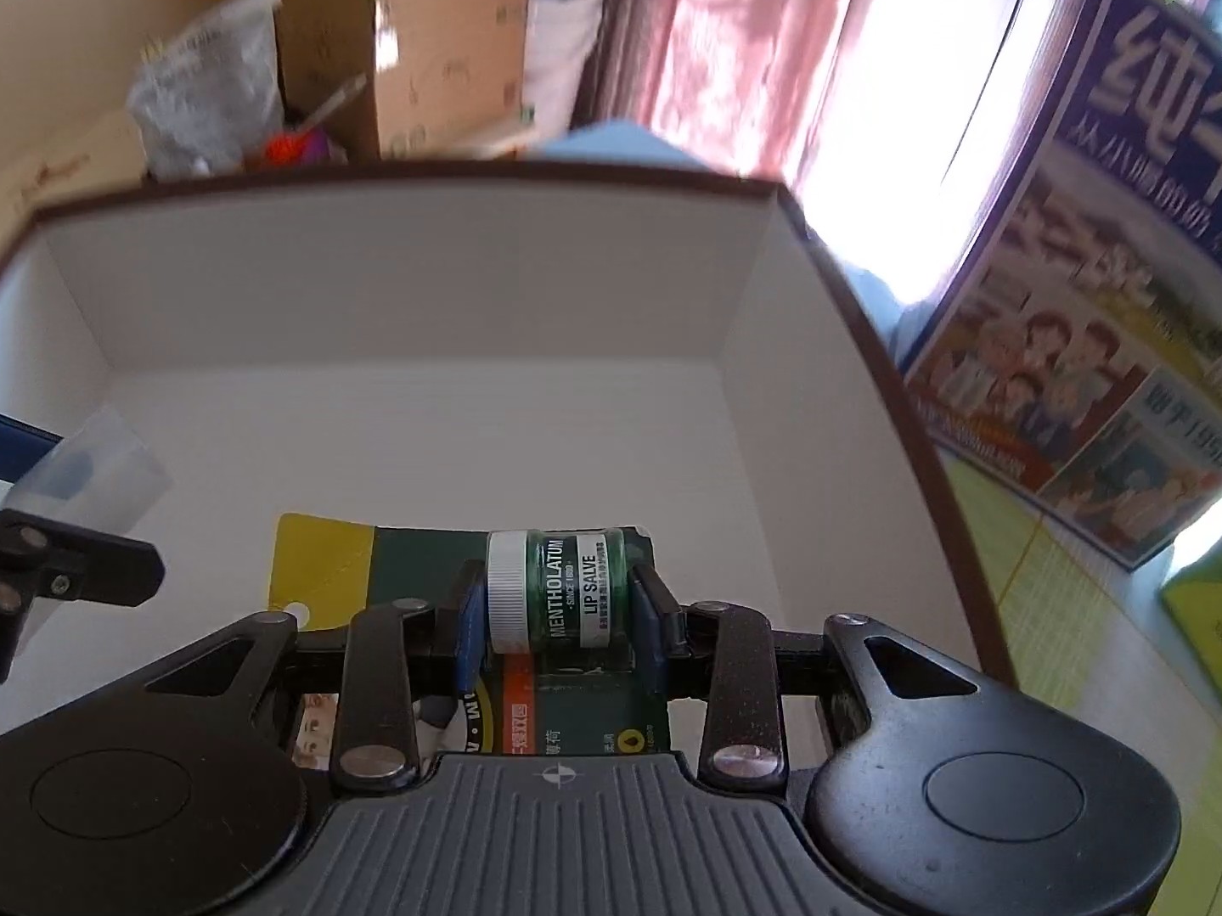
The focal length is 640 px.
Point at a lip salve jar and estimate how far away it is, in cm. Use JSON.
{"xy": [557, 587], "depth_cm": 12.5}
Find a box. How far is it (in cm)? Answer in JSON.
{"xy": [439, 43], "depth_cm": 90.6}
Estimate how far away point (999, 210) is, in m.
0.218
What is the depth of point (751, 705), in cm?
6.8
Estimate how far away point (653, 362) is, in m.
0.323
